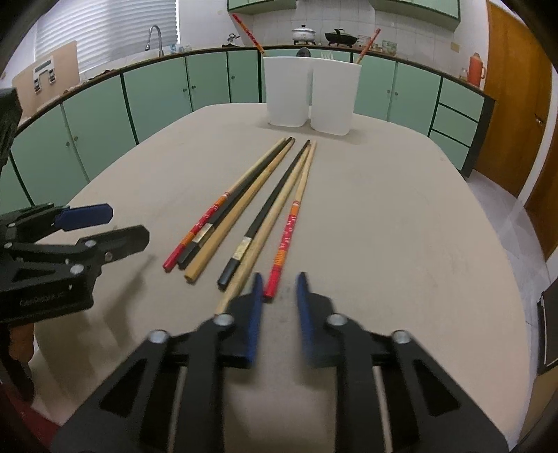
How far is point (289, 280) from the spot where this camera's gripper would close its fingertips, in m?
0.006

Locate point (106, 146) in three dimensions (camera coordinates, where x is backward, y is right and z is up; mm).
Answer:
(-955, -1112, 528)

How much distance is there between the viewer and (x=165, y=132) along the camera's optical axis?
34.5 cm

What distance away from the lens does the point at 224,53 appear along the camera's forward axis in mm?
1299

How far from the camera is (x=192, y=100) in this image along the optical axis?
131.0 cm

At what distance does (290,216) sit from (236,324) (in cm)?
10.4

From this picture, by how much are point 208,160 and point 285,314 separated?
0.677 ft

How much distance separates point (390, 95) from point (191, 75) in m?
1.51

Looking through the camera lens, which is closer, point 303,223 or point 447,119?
point 303,223

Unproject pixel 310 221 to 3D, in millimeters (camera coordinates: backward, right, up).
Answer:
(-169, 24, 6)

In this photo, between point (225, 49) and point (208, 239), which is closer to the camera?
point (208, 239)

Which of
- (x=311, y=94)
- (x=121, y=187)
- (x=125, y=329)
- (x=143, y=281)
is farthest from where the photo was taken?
(x=311, y=94)

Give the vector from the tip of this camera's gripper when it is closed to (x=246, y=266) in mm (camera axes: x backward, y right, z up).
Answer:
(-6, -23, 12)

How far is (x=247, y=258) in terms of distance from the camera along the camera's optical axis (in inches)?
5.51

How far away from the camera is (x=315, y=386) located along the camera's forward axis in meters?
0.09

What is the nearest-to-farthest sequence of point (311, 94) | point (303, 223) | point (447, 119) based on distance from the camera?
point (303, 223), point (311, 94), point (447, 119)

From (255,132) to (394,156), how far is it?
0.21 meters

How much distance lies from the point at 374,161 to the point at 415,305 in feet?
0.64

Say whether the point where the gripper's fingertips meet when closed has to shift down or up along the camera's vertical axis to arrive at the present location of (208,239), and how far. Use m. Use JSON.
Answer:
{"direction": "up", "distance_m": 0.028}

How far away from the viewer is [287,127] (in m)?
0.33

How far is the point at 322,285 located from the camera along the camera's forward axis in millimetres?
129

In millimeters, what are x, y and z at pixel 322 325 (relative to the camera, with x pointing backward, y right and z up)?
(-80, 17, -40)

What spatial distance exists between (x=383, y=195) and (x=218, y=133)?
264mm

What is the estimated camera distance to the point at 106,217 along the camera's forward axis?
148 millimetres

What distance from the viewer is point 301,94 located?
0.935 feet

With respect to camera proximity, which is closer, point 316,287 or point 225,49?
point 316,287

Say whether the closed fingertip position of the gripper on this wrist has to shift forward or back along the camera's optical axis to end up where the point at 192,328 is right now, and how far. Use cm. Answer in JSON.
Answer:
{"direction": "back", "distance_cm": 2.3}
